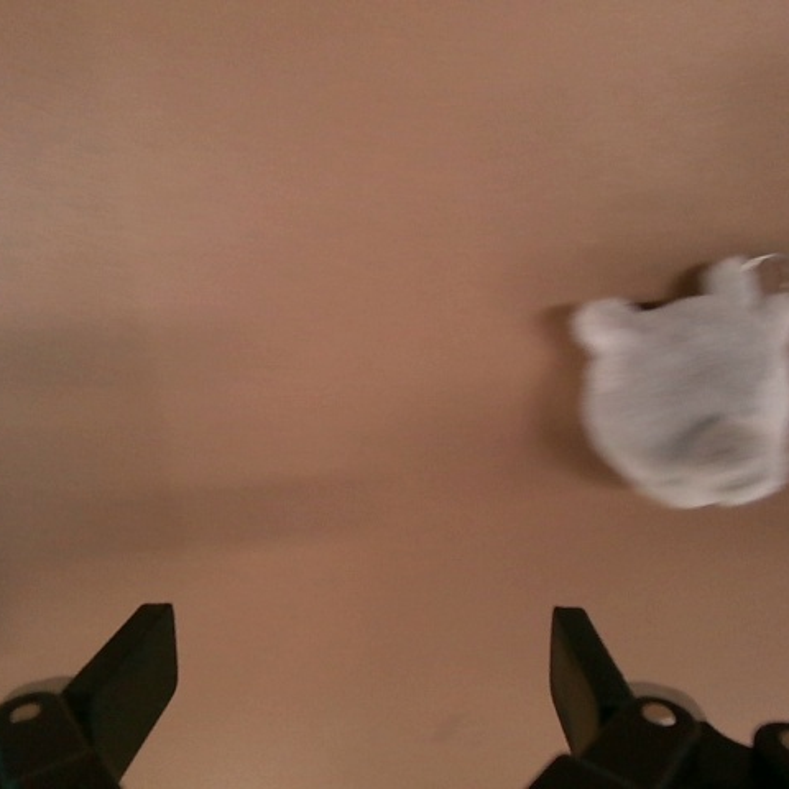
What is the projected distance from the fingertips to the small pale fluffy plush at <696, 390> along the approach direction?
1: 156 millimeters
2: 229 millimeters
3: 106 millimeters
3
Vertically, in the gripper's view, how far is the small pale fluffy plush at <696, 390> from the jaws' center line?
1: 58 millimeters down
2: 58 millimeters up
2
